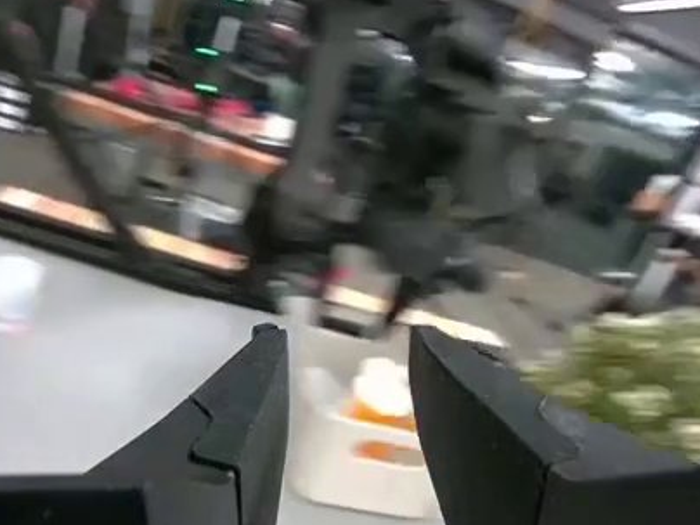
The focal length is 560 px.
Q: Find the depth of the point at (558, 6). Use mm.
A: 4480
Q: At what distance from the camera does the plant at (659, 382) appear? Use mm.
A: 389
Q: distance camera the point at (12, 449)
Use mm.
A: 347
Q: The point at (19, 70) is how far from the camera? Use mm.
A: 535
Q: What's the depth to the point at (610, 52)? Use mm.
A: 4523
Q: I want to know how far the plant at (659, 382) is from the point at (12, 449). Use mm.
A: 426
